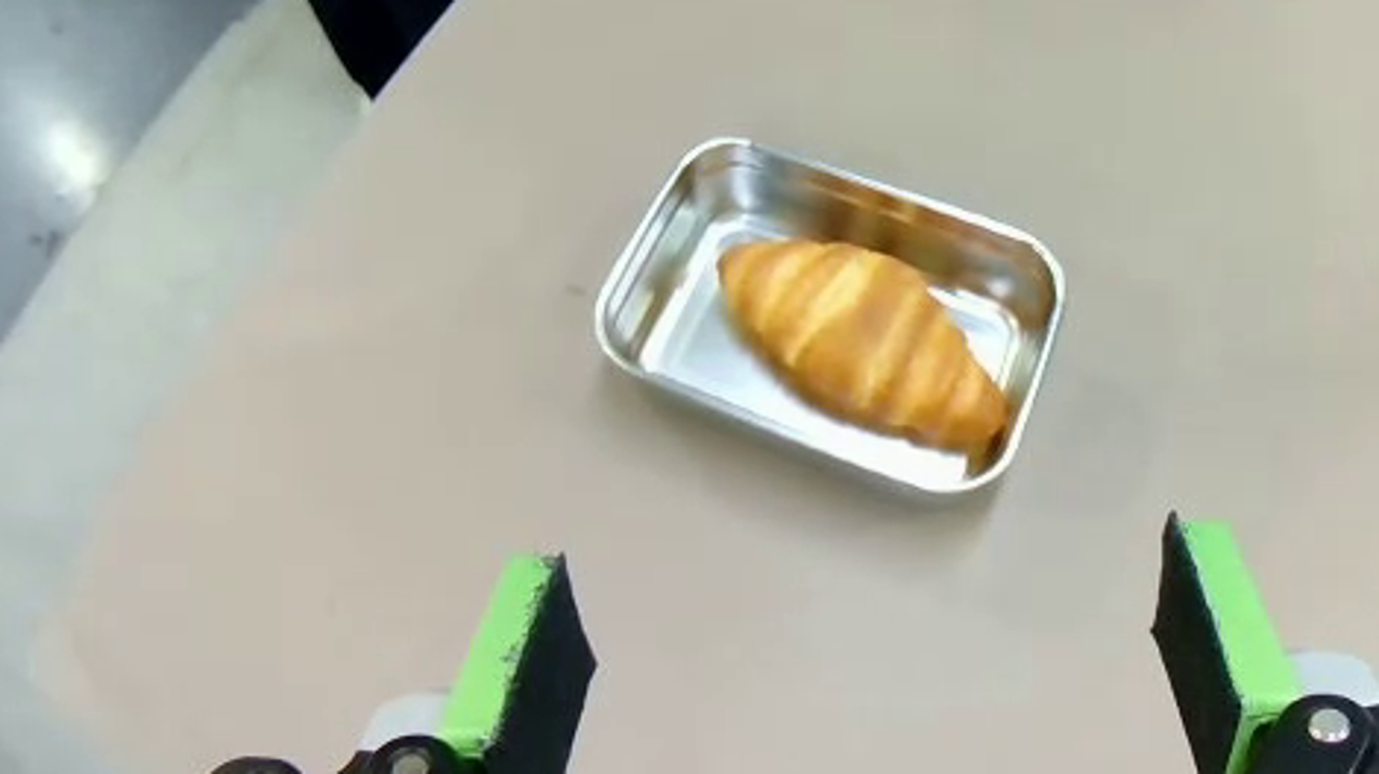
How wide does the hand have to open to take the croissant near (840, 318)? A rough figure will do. Around 7 cm.
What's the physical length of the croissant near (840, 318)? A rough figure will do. Around 12 cm.
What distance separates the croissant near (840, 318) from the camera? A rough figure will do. Around 46 cm.
